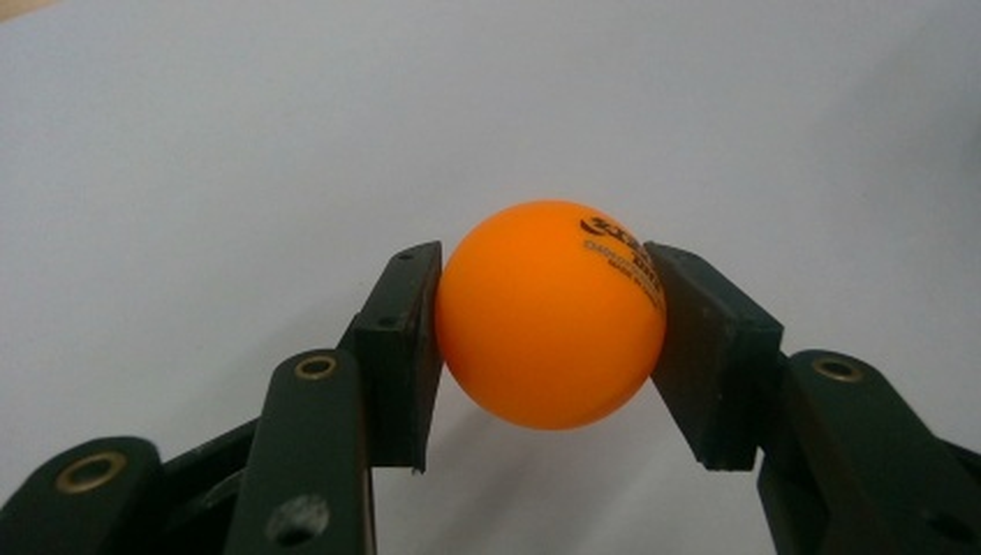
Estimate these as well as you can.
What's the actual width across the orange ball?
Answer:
0.040 m
